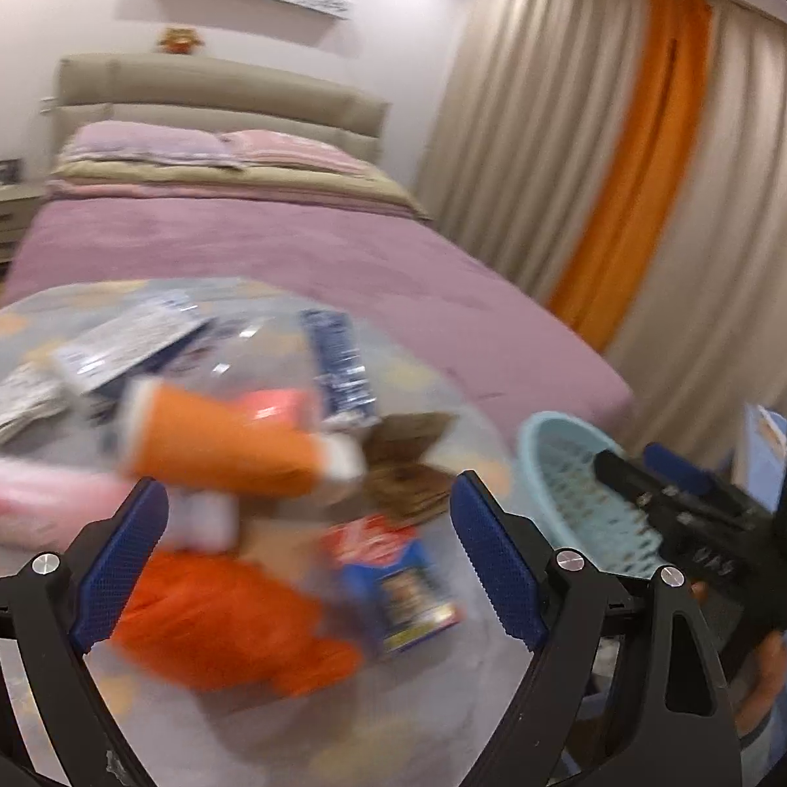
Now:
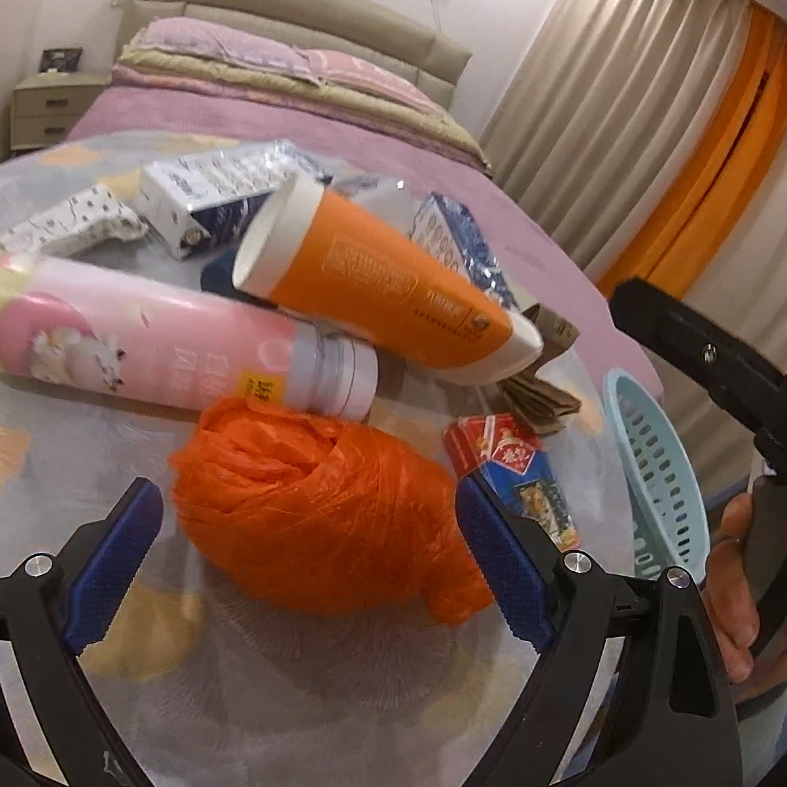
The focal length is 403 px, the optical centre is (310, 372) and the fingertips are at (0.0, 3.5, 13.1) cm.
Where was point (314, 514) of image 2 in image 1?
[157, 632]
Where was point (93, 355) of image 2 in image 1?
[35, 528]
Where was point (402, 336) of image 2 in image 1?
[246, 485]
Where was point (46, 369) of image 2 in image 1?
[5, 537]
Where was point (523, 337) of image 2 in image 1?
[331, 475]
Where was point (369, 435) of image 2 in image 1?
[214, 567]
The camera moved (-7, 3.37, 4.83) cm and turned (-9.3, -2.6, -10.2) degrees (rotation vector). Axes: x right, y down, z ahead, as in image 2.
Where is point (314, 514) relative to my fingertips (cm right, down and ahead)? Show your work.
Same point in image 1: (157, 632)
Lens distortion: too large to triangulate
Depth by eye ≈ 9.7 cm
Right of the camera = (x - centre x) * depth / focal length = (314 - 310) * 9.7 / 403 = 0.1 cm
Down from the camera = (y - centre y) * depth / focal length = (514 - 372) * 9.7 / 403 = 3.4 cm
Offset = (right, down, depth) - fingertips = (0.1, 3.4, 9.7) - (0.0, 3.5, 13.1) = (0.1, -0.1, -3.4) cm
Between the fingers? maybe
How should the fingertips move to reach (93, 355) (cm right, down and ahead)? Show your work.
Same point in image 1: (35, 528)
Lens distortion: too large to triangulate
Depth by eye ≈ 12.4 cm
Right of the camera ≈ -7.4 cm
Down from the camera ≈ -0.6 cm
Offset = (right, down, depth) - fingertips = (-7.4, -0.6, 12.4) - (0.0, 3.5, 13.1) = (-7.4, -4.1, -0.7) cm
Between the fingers? no
